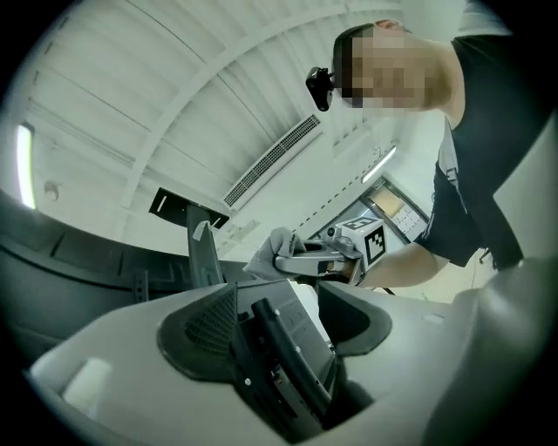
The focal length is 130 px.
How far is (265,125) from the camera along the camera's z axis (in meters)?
1.26

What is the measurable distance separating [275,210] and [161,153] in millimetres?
1573

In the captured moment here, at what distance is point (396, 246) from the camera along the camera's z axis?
104.02 inches

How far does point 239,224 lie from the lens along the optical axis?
1818mm

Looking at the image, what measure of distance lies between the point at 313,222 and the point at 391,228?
2.12m

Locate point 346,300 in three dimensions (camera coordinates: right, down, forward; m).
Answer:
(0.035, 0.041, 0.057)

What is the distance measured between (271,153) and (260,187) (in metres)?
0.42

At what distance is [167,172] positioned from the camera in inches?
42.98

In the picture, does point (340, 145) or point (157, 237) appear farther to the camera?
point (340, 145)

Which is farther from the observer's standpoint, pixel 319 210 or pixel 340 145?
pixel 319 210

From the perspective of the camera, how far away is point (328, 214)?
138.43 inches

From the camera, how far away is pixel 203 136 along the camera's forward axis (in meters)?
1.05

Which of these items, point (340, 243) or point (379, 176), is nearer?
point (340, 243)

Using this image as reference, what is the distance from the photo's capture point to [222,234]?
6.063 feet

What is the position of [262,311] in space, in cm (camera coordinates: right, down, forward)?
(-3.2, 19.6, 25.1)

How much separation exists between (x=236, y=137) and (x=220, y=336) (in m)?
1.54

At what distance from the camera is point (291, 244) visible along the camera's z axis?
186 mm
